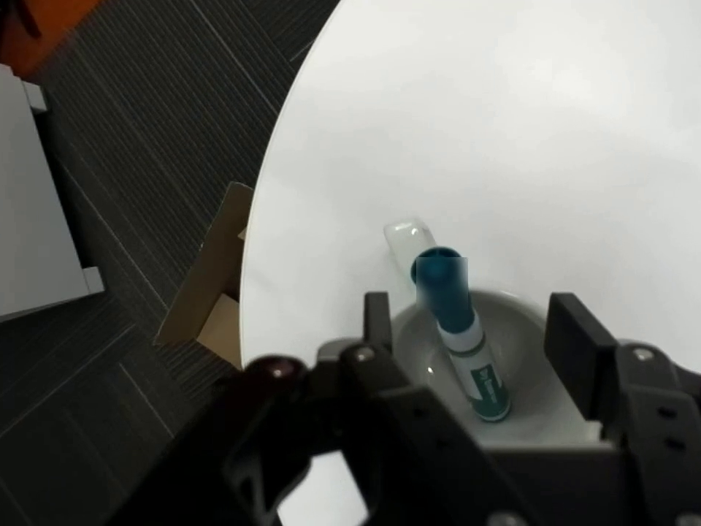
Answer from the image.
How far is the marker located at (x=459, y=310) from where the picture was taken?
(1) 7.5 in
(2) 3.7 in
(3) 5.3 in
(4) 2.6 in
(1) 7.5 in
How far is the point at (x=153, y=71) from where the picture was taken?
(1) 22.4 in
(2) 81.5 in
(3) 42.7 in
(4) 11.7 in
(3) 42.7 in
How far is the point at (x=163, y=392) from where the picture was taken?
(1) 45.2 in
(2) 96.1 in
(1) 45.2 in
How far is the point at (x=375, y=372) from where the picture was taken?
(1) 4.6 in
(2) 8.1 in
(1) 4.6 in
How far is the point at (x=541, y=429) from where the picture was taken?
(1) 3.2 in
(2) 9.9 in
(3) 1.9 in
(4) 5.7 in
(2) 9.9 in
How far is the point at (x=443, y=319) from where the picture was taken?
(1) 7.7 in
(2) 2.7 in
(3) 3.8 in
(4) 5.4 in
(1) 7.7 in
